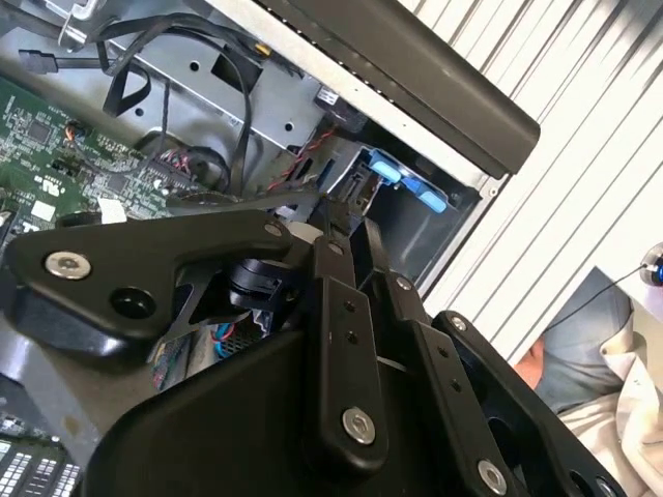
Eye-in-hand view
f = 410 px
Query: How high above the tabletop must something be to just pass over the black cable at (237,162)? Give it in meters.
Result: 0.104 m
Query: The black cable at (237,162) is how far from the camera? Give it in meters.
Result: 0.242 m
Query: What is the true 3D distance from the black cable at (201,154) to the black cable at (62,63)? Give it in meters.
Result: 0.106 m
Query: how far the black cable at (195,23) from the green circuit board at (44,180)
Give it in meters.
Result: 0.180 m
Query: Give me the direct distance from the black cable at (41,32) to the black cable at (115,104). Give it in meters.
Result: 0.057 m
